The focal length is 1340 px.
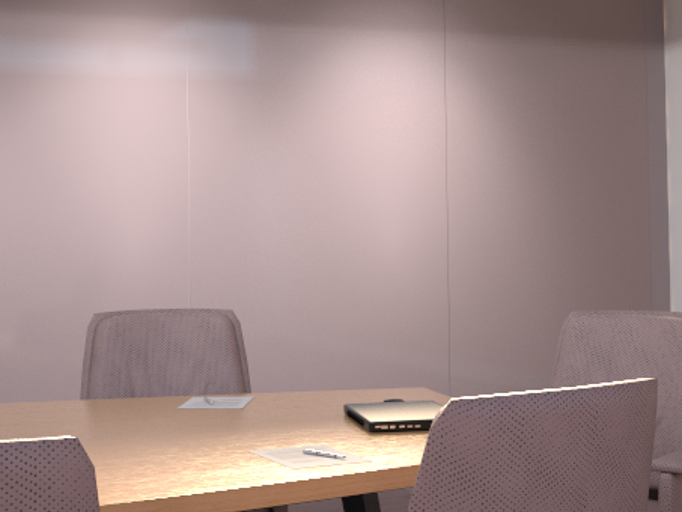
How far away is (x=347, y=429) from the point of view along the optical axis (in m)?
3.04

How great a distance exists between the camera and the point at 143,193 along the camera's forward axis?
23.2 ft

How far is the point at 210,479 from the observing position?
2452 millimetres

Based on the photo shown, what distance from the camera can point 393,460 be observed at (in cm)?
263

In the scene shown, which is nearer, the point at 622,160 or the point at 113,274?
the point at 113,274

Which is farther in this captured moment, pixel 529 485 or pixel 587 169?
pixel 587 169

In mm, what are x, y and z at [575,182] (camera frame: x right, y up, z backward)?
(1428, 445, -8105)

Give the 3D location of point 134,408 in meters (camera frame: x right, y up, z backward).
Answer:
(-0.53, -0.39, -3.44)

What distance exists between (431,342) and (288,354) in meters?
0.88

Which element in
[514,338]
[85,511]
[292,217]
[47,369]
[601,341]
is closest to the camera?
[85,511]

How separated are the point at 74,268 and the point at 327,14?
6.57 feet

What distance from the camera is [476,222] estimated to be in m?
7.84

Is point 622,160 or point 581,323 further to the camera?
point 622,160

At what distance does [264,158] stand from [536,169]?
173cm

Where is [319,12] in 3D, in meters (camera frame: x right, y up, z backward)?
(-0.12, 1.37, -7.44)

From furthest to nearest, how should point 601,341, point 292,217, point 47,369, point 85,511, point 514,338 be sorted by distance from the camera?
point 514,338 → point 292,217 → point 47,369 → point 601,341 → point 85,511

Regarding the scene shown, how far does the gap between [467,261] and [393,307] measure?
54 cm

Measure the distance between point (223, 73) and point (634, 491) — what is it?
17.5ft

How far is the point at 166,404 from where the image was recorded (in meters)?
3.53

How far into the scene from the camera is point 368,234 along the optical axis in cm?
758

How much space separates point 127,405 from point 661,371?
148 cm

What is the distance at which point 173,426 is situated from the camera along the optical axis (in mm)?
3116

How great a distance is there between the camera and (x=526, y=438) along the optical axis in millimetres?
2025
